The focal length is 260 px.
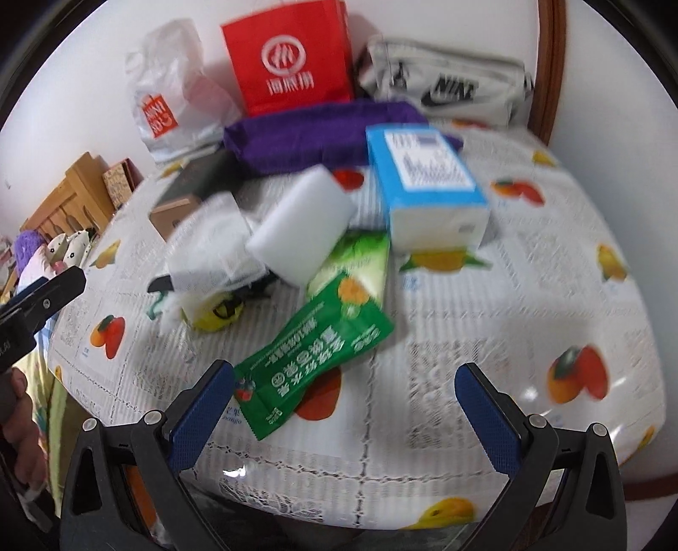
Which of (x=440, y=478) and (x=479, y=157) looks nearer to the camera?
(x=440, y=478)

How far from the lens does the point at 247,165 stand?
310 mm

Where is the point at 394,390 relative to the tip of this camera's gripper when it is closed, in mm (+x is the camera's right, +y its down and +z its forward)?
(32, 31, 34)

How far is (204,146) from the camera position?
0.46 metres

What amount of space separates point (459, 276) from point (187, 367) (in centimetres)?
24.5

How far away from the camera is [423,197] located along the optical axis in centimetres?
18.6

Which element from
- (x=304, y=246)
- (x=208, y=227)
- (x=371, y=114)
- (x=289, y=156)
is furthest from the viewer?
(x=371, y=114)

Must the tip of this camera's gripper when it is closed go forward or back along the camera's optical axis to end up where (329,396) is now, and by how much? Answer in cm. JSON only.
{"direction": "forward", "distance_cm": 3.6}

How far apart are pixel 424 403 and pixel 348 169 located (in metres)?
0.28

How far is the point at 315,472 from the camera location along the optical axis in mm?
136

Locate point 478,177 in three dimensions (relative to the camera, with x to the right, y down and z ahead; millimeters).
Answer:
(176, -146, 289)

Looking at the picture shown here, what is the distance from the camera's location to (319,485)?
0.13 meters

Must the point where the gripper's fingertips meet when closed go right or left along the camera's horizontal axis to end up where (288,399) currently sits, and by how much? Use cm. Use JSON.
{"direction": "left", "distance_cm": 3.9}

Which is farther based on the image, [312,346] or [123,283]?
[123,283]

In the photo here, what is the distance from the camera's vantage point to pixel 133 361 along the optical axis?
190 millimetres

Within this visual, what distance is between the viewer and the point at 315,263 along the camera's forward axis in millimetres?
189

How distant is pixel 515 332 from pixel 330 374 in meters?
0.15

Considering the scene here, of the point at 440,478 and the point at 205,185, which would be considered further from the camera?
the point at 205,185

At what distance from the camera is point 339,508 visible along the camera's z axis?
12.1 centimetres

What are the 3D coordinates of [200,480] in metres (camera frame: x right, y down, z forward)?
(-0.106, 0.141, 0.131)

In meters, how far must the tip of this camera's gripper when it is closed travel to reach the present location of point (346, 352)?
0.03

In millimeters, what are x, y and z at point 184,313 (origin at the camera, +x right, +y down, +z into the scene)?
(-131, 21, 183)

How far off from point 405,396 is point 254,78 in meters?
0.58

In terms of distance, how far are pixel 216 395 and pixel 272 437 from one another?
88mm

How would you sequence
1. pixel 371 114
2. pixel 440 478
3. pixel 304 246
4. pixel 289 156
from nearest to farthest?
pixel 440 478
pixel 304 246
pixel 289 156
pixel 371 114

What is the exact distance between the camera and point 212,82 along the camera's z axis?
36.3 centimetres

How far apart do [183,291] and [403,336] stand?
176mm
